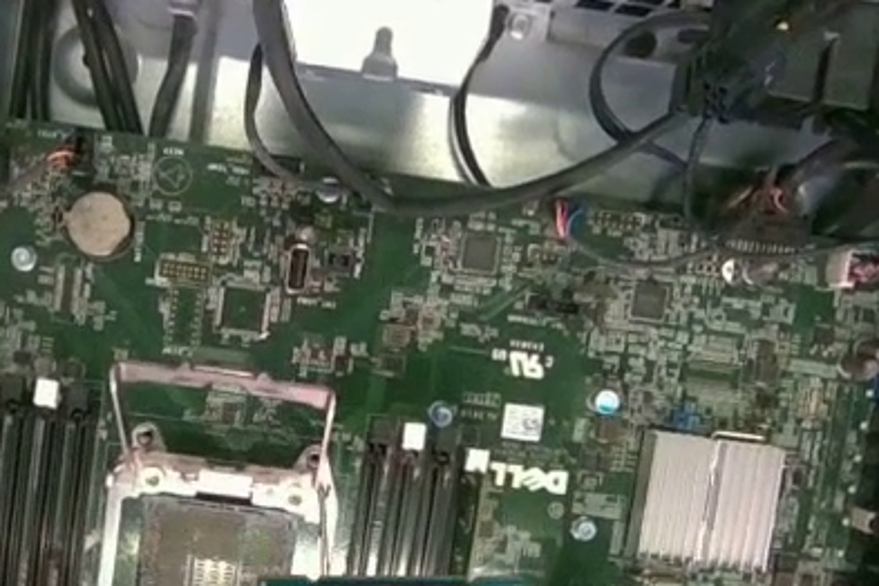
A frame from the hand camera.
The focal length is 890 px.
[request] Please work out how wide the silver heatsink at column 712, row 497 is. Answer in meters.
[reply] Probably around 0.046m.
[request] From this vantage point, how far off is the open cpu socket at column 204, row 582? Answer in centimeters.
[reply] It's roughly 29.6cm from the lens.
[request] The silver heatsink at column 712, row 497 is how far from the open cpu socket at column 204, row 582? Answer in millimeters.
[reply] It's about 171mm.
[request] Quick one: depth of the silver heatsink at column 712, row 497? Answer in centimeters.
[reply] Estimated at 29.1cm.
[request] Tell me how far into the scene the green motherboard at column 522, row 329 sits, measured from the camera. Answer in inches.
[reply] That's 11.6in.
